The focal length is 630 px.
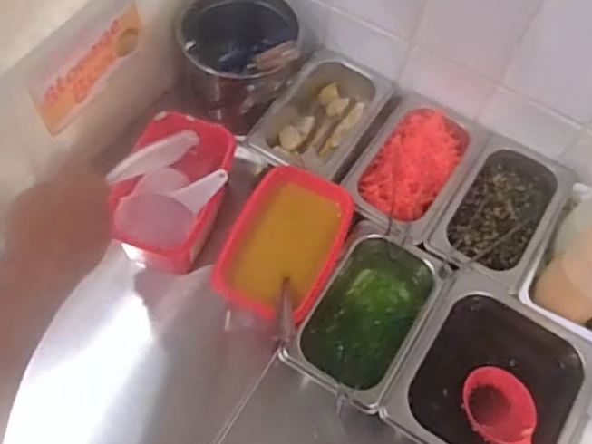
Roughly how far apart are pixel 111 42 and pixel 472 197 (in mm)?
432

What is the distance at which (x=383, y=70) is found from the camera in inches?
29.76

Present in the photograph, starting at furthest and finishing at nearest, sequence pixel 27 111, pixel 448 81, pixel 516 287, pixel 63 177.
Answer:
1. pixel 448 81
2. pixel 516 287
3. pixel 27 111
4. pixel 63 177

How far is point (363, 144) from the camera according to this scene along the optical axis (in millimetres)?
746

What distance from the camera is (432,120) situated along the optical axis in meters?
0.77

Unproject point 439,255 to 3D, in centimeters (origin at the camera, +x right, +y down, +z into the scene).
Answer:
(15.0, 3.5, 66.8)

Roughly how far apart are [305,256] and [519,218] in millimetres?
245

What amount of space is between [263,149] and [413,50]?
203 millimetres

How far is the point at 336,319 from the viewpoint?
2.227ft

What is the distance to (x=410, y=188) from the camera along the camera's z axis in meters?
0.70

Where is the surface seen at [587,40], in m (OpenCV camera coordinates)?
(0.273, -0.170, 0.600)

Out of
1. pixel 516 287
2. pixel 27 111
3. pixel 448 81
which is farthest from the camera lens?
pixel 448 81

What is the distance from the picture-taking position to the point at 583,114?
0.66 m

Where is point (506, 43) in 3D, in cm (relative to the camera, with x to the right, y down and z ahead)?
(21.0, -17.9, 63.9)

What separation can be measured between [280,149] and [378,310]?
0.23m

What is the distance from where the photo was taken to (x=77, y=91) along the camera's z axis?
638 mm

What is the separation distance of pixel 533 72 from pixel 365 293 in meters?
0.28

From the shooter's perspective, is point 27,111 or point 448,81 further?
point 448,81

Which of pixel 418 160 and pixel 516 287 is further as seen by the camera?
pixel 418 160

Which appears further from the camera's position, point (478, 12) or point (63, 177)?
point (478, 12)

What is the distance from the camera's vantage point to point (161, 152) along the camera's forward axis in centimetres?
66.2

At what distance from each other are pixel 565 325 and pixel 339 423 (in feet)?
0.80

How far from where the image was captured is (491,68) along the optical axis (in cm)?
67.1
